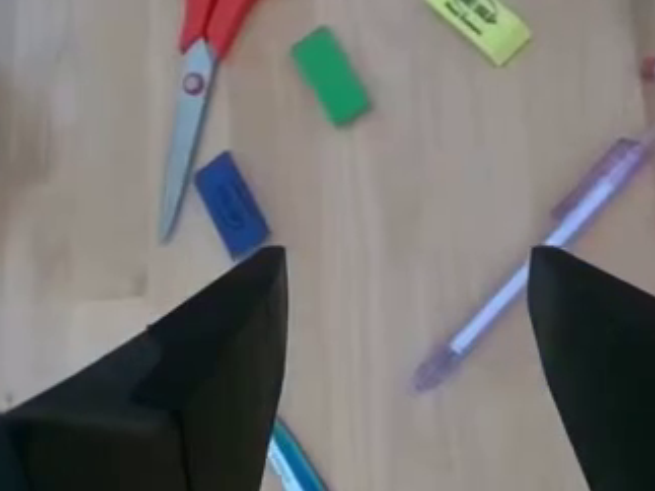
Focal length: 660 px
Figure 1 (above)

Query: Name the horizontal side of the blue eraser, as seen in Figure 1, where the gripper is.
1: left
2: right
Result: 2
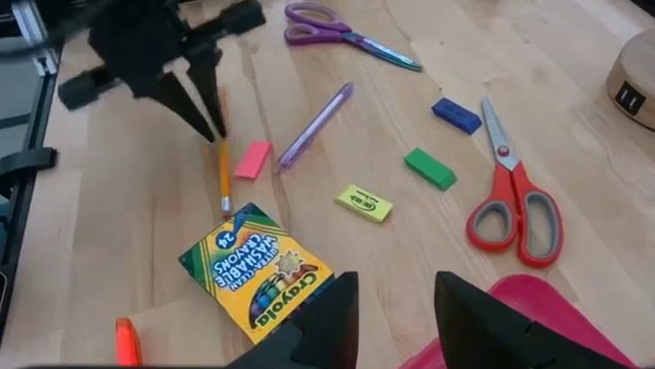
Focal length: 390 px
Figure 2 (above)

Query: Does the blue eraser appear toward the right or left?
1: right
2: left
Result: 1
